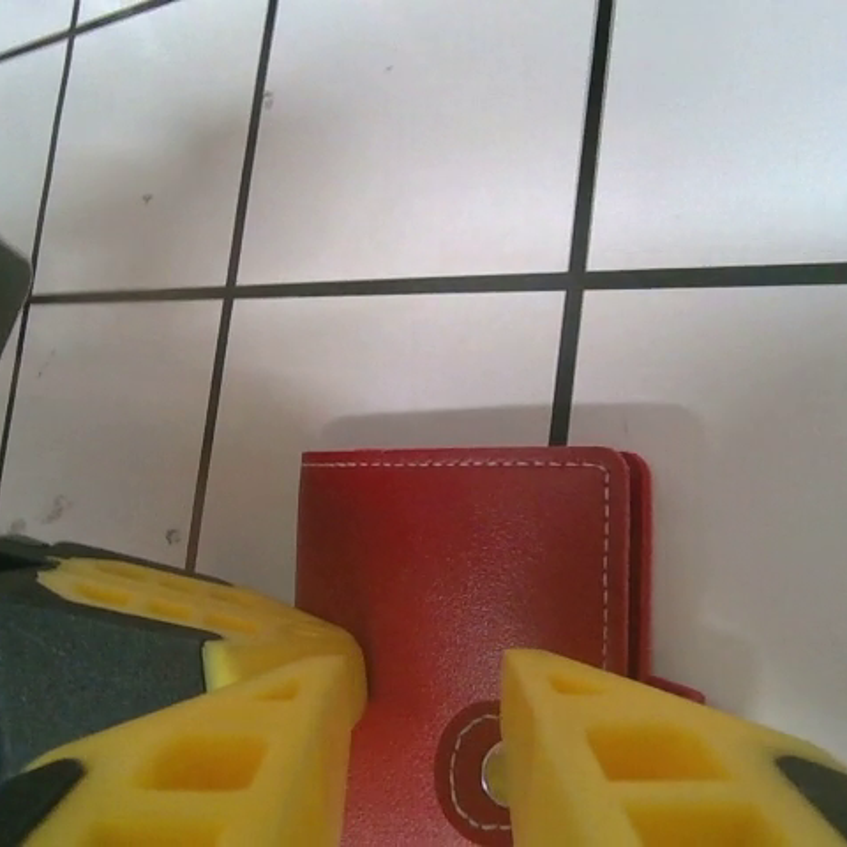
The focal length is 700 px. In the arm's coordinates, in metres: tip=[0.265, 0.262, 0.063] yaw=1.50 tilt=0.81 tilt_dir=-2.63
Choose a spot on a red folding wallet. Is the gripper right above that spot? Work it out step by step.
Red folding wallet: pixel (452, 556)
Where the gripper would land: (529, 655)
Gap right in the image ≈ -0.014 m
Gap up in the image ≈ 0.017 m
Image right, in the arm's axes = (cos(yaw), sin(yaw)) = (cos(1.50), sin(1.50)) = (0.071, 0.997)
Image up, in the arm's axes = (-sin(yaw), cos(yaw)) = (-0.997, 0.071)
Move = gap right × image right + gap up × image up = -0.014 × (0.071, 0.997) + 0.017 × (-0.997, 0.071) = (-0.018, -0.013) m
New position = tip + move = (0.265, 0.262) + (-0.018, -0.013) = (0.247, 0.249) m
Length of the move = √((-0.018)² + (-0.013)²) = 0.022 m
Lined up (within 0.02 m)? 0.022 ≥ 0.02, so no
